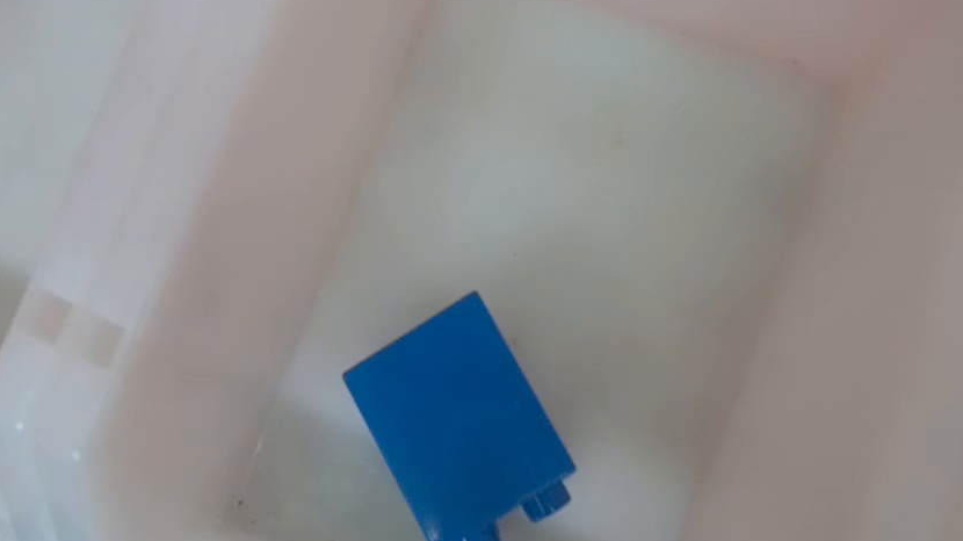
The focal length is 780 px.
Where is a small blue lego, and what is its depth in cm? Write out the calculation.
Location: (465, 437)
Opposite edges: (407, 334), (506, 512)
Apparent size = √((506 − 407)² + (512 − 334)²) = 204 px
Real size ≈ 3.8 cm
Depth = focal length × real size / apparent size = 780 × 3.8 / 204 = 14.5 cm
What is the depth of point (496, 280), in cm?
18.6
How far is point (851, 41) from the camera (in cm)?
16.3
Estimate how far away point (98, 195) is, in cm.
12.0
